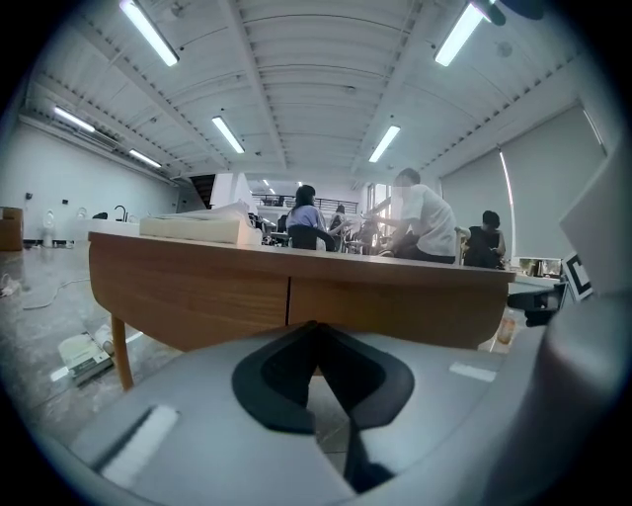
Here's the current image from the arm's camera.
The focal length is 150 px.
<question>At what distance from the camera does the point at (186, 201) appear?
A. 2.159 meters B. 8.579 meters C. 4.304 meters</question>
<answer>C</answer>
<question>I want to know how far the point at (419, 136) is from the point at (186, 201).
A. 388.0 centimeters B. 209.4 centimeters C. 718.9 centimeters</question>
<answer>C</answer>
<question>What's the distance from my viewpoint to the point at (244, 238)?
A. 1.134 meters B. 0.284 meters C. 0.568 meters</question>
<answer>B</answer>
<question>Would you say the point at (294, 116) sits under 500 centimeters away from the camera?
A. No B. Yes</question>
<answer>B</answer>
